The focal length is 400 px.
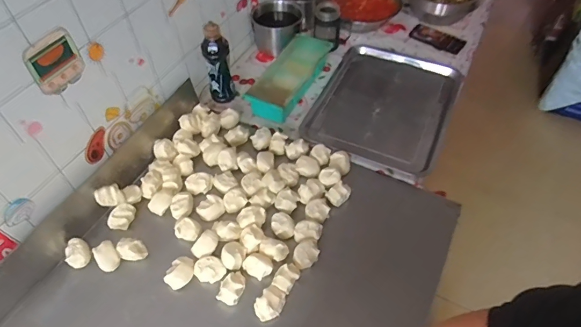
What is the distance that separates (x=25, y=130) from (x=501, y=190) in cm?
195.0

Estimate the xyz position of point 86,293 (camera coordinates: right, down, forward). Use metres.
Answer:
(-0.384, 0.245, 0.754)

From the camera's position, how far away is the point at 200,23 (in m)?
1.00

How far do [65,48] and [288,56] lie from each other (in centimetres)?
58.3

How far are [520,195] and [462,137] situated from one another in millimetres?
384

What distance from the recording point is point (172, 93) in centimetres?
98.9

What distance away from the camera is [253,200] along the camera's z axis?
87.1 cm

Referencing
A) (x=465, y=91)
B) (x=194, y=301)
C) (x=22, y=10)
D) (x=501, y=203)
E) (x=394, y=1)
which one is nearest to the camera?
(x=22, y=10)

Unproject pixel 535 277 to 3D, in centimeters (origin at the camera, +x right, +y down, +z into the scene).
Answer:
(106.7, 49.7, 174.3)

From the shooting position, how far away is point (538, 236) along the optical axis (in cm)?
184.2

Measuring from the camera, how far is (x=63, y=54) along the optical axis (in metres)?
0.69

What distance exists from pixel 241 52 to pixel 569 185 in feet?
5.49

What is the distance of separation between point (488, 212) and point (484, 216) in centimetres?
3.1

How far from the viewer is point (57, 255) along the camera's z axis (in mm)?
805

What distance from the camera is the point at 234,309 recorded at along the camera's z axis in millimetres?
762

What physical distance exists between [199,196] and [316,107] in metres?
0.40

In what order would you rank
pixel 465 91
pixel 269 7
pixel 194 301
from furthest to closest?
pixel 465 91, pixel 269 7, pixel 194 301

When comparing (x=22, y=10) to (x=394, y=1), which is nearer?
(x=22, y=10)

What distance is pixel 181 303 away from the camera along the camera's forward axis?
29.57 inches

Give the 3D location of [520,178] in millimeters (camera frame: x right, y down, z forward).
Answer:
(1119, 74, 1946)

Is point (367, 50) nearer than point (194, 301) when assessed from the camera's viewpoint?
No

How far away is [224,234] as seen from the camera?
0.81m

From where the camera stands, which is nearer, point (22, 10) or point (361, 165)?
point (22, 10)
